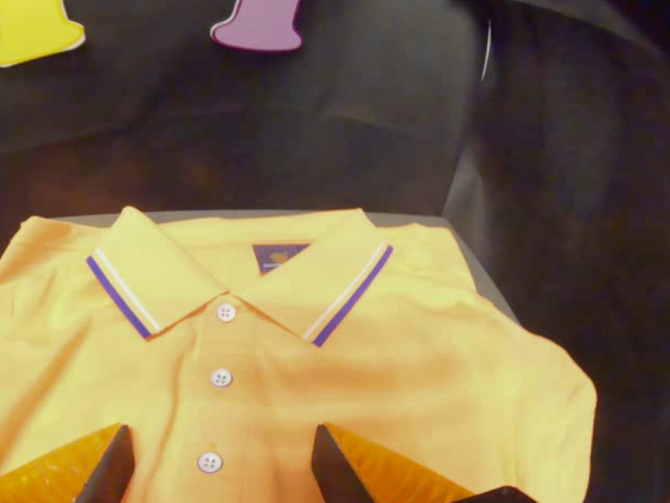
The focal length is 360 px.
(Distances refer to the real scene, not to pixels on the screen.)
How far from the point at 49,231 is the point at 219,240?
0.379ft

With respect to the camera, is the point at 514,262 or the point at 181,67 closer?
the point at 181,67

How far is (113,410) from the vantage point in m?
0.109

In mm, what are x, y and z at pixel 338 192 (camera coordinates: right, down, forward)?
(11, -124, 658)

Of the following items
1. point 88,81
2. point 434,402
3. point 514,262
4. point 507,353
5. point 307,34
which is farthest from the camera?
point 514,262

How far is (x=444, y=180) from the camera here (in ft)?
2.154

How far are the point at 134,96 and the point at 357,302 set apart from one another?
1.588 feet

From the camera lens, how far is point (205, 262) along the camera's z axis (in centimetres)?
19.7

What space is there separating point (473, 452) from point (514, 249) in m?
0.487

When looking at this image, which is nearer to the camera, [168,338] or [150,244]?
[168,338]

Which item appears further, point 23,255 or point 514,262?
point 514,262

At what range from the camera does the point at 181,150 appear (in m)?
0.516

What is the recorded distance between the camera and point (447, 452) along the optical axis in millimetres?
125

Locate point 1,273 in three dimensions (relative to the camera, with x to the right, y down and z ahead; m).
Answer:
(-0.191, 0.008, 0.141)

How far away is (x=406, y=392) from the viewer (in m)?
0.148

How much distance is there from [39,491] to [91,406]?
5.9 centimetres

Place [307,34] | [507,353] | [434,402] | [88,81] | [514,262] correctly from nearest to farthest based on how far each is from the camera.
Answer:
[434,402] → [507,353] → [88,81] → [307,34] → [514,262]

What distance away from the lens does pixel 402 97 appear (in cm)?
53.5

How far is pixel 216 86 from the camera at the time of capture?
47.3 cm

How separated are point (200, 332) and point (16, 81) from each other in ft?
1.767

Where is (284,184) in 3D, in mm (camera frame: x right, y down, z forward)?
(-84, -135, 619)

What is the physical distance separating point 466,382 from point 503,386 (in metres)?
0.024

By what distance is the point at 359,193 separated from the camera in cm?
66.6
